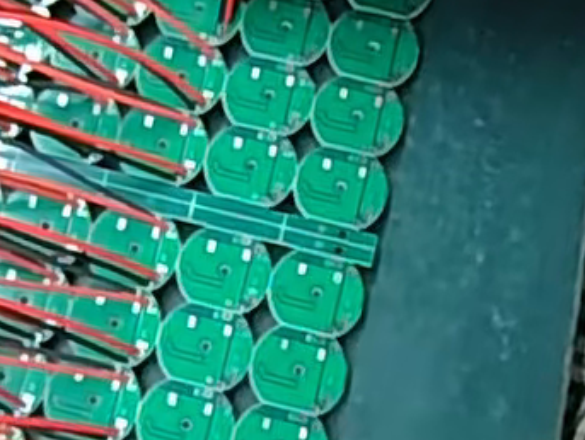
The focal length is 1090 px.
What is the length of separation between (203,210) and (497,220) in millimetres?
73

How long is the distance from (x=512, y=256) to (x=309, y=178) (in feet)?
0.18

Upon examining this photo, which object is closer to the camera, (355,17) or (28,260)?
(28,260)

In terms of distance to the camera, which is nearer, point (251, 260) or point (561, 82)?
point (251, 260)

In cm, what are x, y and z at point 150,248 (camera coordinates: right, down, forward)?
(-3.4, 0.7, 25.6)

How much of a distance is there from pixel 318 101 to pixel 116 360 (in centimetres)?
8.0

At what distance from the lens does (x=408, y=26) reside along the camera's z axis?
27.6cm

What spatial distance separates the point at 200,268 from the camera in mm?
256

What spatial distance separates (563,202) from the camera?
280 mm

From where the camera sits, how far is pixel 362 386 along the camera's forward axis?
261mm

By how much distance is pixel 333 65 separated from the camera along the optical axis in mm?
273

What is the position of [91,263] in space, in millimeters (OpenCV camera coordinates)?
(-47, 10, 251)

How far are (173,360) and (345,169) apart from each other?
62 millimetres

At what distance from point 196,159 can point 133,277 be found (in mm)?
33

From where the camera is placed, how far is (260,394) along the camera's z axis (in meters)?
0.25

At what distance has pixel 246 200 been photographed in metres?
0.26

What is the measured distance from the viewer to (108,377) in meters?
0.25

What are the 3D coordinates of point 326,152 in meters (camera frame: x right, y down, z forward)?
(0.008, -0.016, 0.266)

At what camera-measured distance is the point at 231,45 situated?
0.27 meters

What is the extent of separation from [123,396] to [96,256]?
0.109 ft
